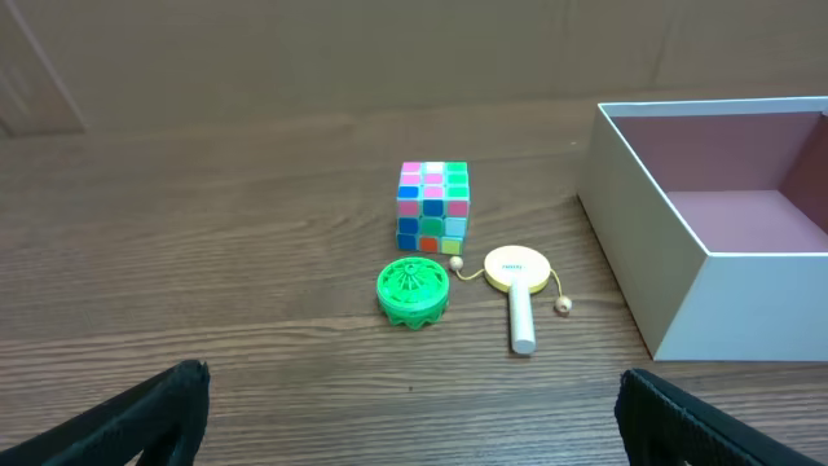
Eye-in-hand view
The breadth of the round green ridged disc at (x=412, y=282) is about 4.9 cm.
